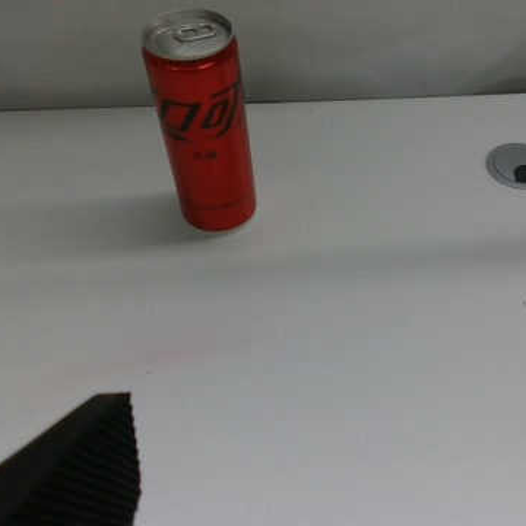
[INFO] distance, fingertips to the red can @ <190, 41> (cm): 33
